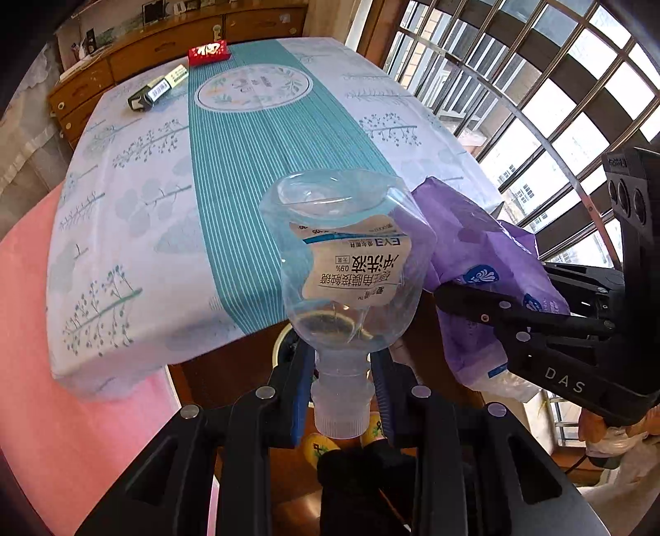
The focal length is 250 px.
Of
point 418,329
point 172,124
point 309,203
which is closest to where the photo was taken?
point 309,203

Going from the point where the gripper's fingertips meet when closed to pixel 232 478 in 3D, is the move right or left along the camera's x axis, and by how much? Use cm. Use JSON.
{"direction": "left", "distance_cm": 2.5}

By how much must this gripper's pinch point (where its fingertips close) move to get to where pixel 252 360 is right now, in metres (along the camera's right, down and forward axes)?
(-0.290, 0.224, 0.650)

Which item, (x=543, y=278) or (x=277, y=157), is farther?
(x=277, y=157)

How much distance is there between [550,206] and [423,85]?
59.2 centimetres

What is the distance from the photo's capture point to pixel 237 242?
0.686ft

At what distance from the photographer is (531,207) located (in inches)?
20.75

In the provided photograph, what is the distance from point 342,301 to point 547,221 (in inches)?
27.69

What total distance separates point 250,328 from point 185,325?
83 mm

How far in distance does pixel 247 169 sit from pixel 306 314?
8.35 inches

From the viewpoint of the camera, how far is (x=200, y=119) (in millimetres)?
259

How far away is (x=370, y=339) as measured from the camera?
0.314ft

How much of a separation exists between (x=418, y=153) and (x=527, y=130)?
17.85 inches

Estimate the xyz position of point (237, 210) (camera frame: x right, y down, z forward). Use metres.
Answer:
(-0.097, -0.067, 0.219)

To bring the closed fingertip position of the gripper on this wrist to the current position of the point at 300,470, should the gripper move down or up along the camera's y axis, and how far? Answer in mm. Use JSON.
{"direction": "down", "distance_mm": 607}

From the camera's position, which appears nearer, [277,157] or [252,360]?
[277,157]

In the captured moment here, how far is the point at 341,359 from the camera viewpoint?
10.5 cm

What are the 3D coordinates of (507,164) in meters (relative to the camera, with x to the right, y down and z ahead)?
(0.465, -0.326, 0.539)

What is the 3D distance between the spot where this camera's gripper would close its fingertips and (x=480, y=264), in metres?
0.09

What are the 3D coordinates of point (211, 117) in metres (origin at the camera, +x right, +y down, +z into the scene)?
(-0.177, -0.226, 0.263)

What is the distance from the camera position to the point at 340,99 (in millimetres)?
316

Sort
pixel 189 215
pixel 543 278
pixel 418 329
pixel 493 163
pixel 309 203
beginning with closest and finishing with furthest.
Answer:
1. pixel 309 203
2. pixel 543 278
3. pixel 189 215
4. pixel 493 163
5. pixel 418 329

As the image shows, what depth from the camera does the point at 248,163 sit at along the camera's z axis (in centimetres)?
24.1

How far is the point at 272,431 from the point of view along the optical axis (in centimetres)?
6.6

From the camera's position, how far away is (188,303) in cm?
18.3

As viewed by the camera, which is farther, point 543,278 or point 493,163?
point 493,163

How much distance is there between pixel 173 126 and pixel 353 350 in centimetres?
37.3
